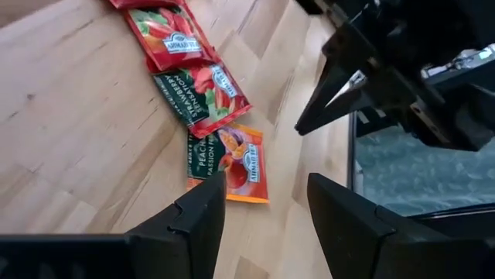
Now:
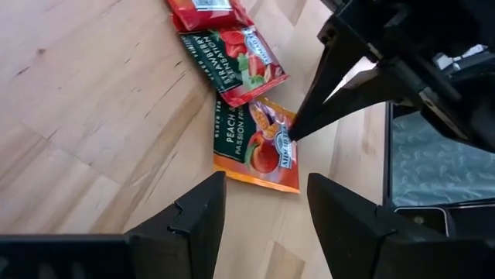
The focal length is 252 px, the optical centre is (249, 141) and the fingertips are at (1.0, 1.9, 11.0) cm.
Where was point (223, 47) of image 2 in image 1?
[192, 84]
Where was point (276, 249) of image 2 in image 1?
[241, 262]
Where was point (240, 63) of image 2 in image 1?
[207, 97]
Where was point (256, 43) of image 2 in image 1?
[223, 78]
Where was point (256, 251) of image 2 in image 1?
[223, 264]
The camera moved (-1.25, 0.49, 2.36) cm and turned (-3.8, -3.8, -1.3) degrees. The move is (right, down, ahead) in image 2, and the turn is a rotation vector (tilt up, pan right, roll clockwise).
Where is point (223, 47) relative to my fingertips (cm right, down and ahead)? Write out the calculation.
Same point in image 1: (192, 84)
Lens distortion: small
Corrected for the turn = (192, 84) rotated by (3.8, 3.8, 1.3) degrees = (210, 66)
Disparity in y = 66 - 47 = 19 px
Pixels from centre = 66 - 141 = -75 px
Depth = (focal length * move down - pixels from centre * move ahead) / disparity = (252 * 0.49 - (-75) * 2.36) / 19 = (123.48 - (-177)) / 19 = 300.48 / 19 = 15.8 cm
Right of the camera = (x - centre x) * depth / focal length = (223 - 249) * 15.8 / 252 = -1.6 cm
Down from the camera = (y - centre y) * depth / focal length = (47 - 141) * 15.8 / 252 = -5.9 cm
Offset = (right, down, depth) - fingertips = (-1.6, -5.9, 15.8) - (1.0, 1.9, 11.0) = (-2.6, -7.8, 4.8) cm
Would the fingertips close on that exact spot? no
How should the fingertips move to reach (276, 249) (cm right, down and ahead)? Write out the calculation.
Same point in image 1: (241, 262)
Lens distortion: small
Corrected for the turn = (241, 262) rotated by (3.8, 3.8, 1.3) degrees = (255, 242)
Disparity in x = 255 - 276 = -21 px
Pixels from centre = 255 - 249 = 6 px
Depth = (focal length * move right - pixels from centre * move ahead) / disparity = (252 * (-1.25) - 6 * 2.36) / (-21) = (-315 - 14.16) / (-21) = -329.16 / (-21) = 15.7 cm
Right of the camera = (x - centre x) * depth / focal length = (276 - 249) * 15.7 / 252 = 1.7 cm
Down from the camera = (y - centre y) * depth / focal length = (249 - 141) * 15.7 / 252 = 6.7 cm
Offset = (right, down, depth) - fingertips = (1.7, 6.7, 15.7) - (1.0, 1.9, 11.0) = (0.7, 4.8, 4.7) cm
Would the fingertips close on that exact spot? no
